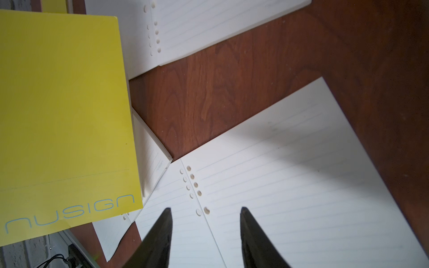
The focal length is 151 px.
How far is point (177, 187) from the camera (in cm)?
18.8
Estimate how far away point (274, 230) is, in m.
0.136
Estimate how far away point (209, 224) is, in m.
0.171
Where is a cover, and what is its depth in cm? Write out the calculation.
Position in the image: (62, 104)
Edges: (71, 14), (71, 226)
Size in the image = 226 - 14 = 212 px
Actual size ≈ 22.1 cm
Distance from the camera = focal length · actual size / size in the image = 151 · 22.1 / 212 = 15.7 cm
